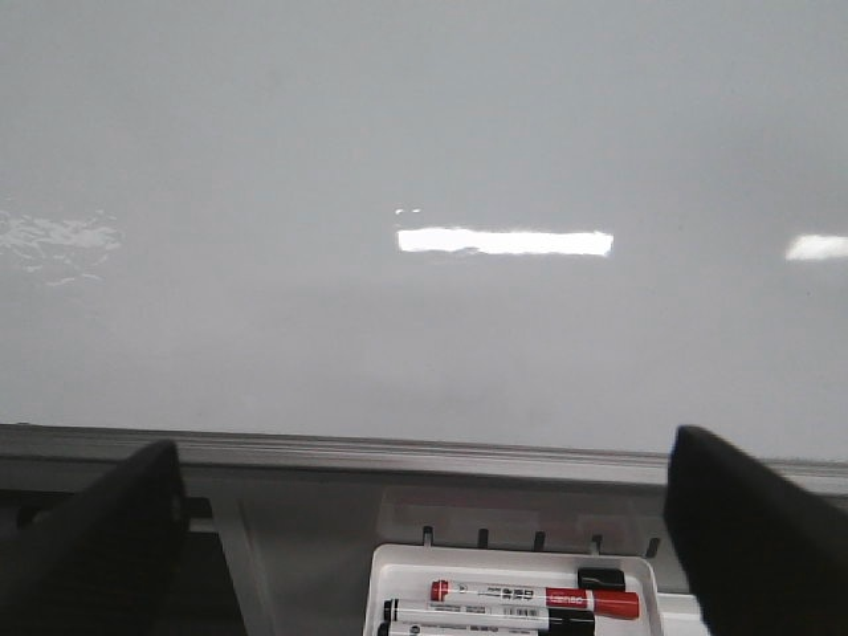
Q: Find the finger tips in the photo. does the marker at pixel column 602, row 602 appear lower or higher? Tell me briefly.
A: The marker at pixel column 602, row 602 is lower in the photo.
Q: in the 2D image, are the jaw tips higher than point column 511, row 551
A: Yes.
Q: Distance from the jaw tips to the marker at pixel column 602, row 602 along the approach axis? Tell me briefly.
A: About 25.0 cm.
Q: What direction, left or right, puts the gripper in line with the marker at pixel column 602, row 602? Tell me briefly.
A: Right, judging by the image.
